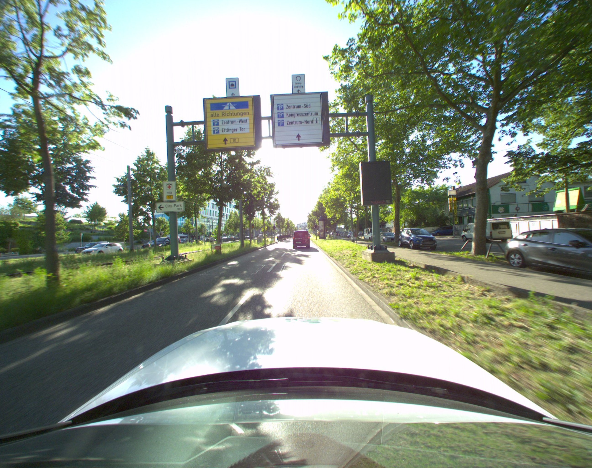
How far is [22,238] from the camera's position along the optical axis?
120ft

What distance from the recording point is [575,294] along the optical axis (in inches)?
161

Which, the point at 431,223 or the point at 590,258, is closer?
the point at 590,258

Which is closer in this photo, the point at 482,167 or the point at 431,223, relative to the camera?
the point at 482,167

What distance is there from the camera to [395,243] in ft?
68.8

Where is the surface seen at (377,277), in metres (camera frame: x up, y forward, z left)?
(-1.28, 6.34, -2.21)

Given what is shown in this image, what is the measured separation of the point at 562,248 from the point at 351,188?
15.5 meters

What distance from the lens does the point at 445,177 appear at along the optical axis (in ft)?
45.0

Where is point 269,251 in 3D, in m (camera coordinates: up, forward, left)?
(-1.59, 18.44, 2.56)

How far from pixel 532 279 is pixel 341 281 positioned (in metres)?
4.58

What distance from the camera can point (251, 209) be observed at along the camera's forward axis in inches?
981

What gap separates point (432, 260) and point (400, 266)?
2028mm

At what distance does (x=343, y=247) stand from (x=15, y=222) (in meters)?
55.0

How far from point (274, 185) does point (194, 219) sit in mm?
24794

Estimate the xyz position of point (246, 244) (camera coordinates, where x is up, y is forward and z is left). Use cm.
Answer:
(-121, 2220, 542)

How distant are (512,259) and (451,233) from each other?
124 ft

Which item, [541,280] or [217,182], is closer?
[541,280]

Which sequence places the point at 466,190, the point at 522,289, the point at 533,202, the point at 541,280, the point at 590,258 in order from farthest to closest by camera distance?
the point at 466,190 → the point at 533,202 → the point at 590,258 → the point at 541,280 → the point at 522,289

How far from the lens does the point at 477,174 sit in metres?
10.5

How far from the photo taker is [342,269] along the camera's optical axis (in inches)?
354

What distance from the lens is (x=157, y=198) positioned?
25.9 meters

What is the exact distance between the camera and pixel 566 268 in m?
6.36

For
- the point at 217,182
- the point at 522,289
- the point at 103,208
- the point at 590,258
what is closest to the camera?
the point at 522,289
